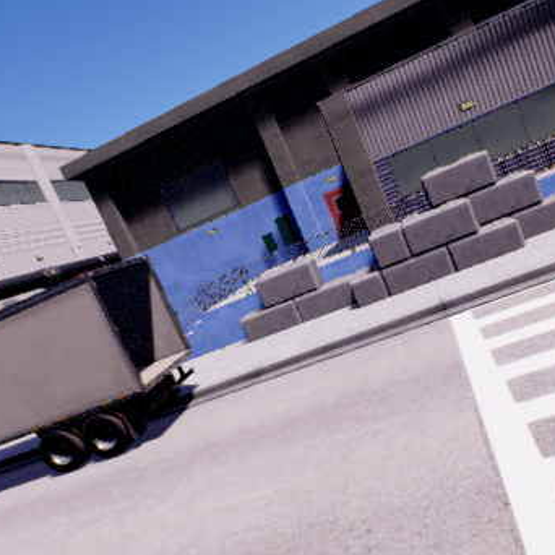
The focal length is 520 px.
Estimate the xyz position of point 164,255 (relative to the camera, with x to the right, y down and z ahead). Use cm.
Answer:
(-615, -112, 2961)

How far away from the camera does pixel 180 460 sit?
9.95 meters

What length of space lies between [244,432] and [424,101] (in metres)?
12.8

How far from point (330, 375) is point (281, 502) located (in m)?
4.60

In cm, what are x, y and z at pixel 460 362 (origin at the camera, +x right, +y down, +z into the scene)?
(316, 148, 864)

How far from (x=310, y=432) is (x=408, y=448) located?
227 centimetres

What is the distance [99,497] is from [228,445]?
2.66 meters

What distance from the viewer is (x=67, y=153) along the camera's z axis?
41221mm

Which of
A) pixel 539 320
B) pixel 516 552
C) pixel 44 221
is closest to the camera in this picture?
pixel 516 552

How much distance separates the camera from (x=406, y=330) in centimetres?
1182

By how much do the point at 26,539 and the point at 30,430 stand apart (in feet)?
11.2

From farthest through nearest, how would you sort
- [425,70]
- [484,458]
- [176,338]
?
[425,70] → [176,338] → [484,458]

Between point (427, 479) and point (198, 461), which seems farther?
point (198, 461)

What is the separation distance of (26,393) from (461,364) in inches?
380

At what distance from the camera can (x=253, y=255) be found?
93.1ft

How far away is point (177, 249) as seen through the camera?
29.3 meters

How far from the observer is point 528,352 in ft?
25.7

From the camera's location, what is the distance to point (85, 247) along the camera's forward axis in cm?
3857

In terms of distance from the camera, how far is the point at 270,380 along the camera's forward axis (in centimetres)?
1277

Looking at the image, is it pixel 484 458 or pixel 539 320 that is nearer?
pixel 484 458

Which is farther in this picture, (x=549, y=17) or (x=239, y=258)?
(x=239, y=258)

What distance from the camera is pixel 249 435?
9.63 m

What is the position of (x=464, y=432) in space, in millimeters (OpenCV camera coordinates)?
(2407, 1988, 6353)
